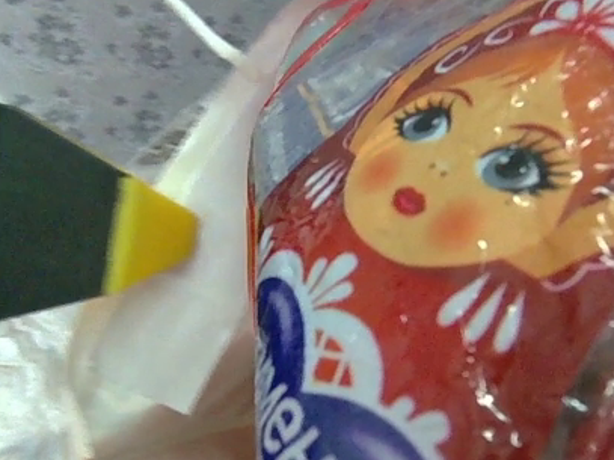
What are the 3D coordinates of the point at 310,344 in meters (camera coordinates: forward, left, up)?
(0.063, 0.000, -0.012)

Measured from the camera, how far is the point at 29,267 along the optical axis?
0.167 meters

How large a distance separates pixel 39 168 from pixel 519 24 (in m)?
0.133

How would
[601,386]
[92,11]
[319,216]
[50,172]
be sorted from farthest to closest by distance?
[92,11] > [50,172] > [319,216] > [601,386]

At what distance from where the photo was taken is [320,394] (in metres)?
0.059

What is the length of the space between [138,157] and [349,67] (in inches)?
21.26

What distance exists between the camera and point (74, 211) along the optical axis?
0.170 meters

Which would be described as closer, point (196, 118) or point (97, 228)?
point (97, 228)

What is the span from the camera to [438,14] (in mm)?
92

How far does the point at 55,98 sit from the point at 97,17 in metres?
0.083

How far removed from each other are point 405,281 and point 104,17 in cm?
55.4

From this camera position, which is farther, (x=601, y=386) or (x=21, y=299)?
(x=21, y=299)

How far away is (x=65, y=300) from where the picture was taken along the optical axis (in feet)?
0.565

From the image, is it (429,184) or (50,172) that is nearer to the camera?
(429,184)

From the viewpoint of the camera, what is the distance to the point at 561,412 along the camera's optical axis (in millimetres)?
50

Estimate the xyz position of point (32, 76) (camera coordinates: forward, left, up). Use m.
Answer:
(0.543, 0.232, 0.130)

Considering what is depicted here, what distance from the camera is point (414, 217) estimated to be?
0.064 meters

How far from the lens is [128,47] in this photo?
57.9 centimetres

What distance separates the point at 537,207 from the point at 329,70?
51 mm

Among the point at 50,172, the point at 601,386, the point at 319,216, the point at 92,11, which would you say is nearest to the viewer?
the point at 601,386

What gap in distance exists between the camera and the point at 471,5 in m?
0.088

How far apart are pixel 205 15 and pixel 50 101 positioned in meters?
0.165

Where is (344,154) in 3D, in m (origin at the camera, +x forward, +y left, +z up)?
(0.078, -0.005, 0.010)
